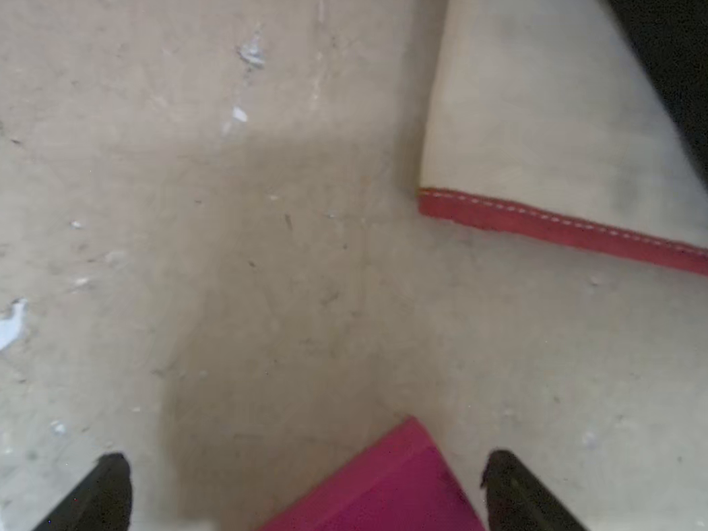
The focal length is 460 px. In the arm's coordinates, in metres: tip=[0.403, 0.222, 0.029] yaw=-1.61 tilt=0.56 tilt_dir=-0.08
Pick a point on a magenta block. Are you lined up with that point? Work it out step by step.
Magenta block: at (345, 526)
Where the gripper would land: (297, 449)
Offset right in the image ~ 0.009 m
Offset up in the image ~ -0.010 m
Image right, in the arm's axes = (cos(yaw), sin(yaw)) = (cos(-1.61), sin(-1.61)) = (-0.039, -0.999)
Image up, in the arm's axes = (-sin(yaw), cos(yaw)) = (0.999, -0.039)
Move = offset right * image right + offset up * image up = 0.009 * (-0.039, -0.999) + (-0.010) * (0.999, -0.039) = (-0.010, -0.009) m
Target = tip + move = (0.403, 0.222) + (-0.010, -0.009) = (0.393, 0.213) m
Length of the move = sqrt((-0.010)**2 + (-0.009)**2) = 0.013 m
Lined up (within 0.02 m)? 0.013 < 0.02, so yes
